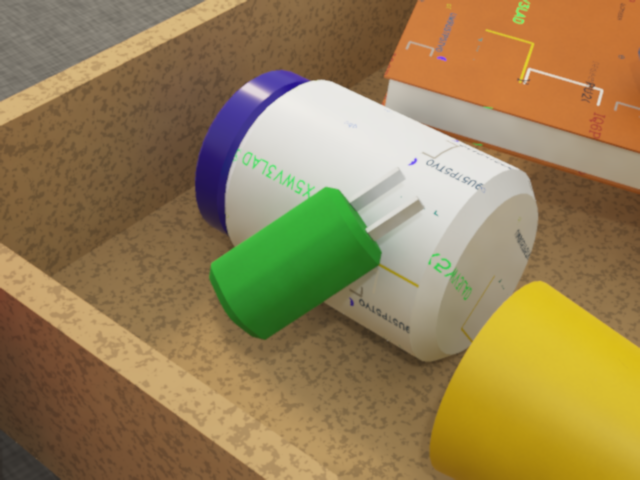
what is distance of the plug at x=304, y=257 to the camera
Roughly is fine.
Its depth is about 0.32 m.
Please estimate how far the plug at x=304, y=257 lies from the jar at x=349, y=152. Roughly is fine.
It comes to 0.05 m.
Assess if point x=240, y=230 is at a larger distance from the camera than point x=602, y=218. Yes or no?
no
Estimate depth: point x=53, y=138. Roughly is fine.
Depth: 0.38 m.
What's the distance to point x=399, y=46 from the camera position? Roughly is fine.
0.40 m from the camera.
